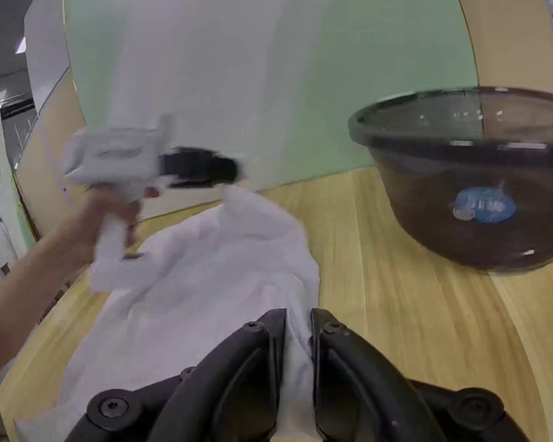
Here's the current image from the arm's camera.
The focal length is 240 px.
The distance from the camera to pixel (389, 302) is 0.209 m.
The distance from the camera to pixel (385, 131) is 0.186 m.
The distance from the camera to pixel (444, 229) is 0.194 m.
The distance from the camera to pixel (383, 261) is 0.258 m.
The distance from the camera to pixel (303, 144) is 0.519 m.
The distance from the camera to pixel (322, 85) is 0.440 m.
